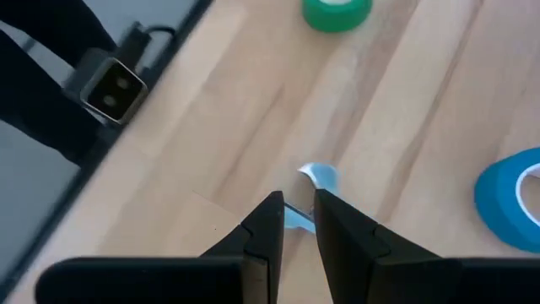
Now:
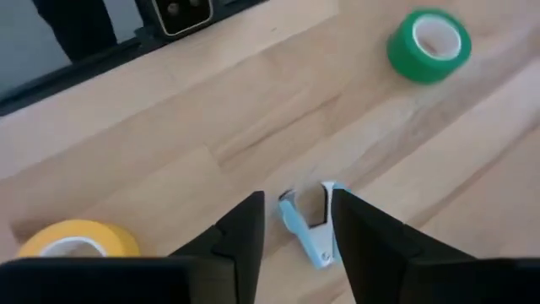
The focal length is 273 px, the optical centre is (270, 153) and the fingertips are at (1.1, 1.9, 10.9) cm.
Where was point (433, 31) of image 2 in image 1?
out of view
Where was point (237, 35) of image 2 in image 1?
[176, 86]
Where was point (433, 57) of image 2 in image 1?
[346, 1]
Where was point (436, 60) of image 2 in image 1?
[350, 2]
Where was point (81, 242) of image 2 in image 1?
out of view
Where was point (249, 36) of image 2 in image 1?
[185, 82]
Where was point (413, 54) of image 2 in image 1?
[328, 10]
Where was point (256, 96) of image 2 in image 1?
[215, 128]
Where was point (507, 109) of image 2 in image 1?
[443, 4]
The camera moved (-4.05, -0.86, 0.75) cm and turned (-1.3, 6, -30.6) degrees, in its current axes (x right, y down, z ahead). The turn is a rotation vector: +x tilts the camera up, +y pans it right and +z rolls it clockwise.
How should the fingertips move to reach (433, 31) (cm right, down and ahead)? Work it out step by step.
In image 1: out of view, so can't triangulate
Depth by eye ≈ 23.4 cm
Right of the camera ≈ 14.1 cm
Down from the camera ≈ -10.6 cm
From the fingertips = (right, down, depth) - fingertips = (14.1, -10.6, 23.4) - (1.1, 1.9, 10.9) = (13.0, -12.5, 12.5) cm
Would the fingertips close on that exact spot? no
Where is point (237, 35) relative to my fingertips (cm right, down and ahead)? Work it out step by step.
In image 1: (176, 86)
Lens distortion: small
With the camera's turn undone = (176, 86) rotated by (1.3, -6, 30.6) degrees = (195, 29)
Parallax in x = 195 - 237 = -42 px
Pixels from centre = 195 - 270 = -75 px
Depth = (focal length × move right - pixels from centre × move ahead) / parallax = (273 × (-4.05) - (-75) × 0.75) / (-42) = (-1105.65 - (-56.25)) / (-42) = -1049.4 / (-42) = 25.0 cm
Right of the camera = (x - centre x) × depth / focal length = (237 - 270) × 25.0 / 273 = -3.0 cm
Down from the camera = (y - centre y) × depth / focal length = (35 - 153) × 25.0 / 273 = -10.8 cm
From the fingertips = (right, down, depth) - fingertips = (-3.0, -10.8, 25.0) - (1.1, 1.9, 10.9) = (-4.1, -12.7, 14.1) cm
Would the fingertips close on that exact spot? no
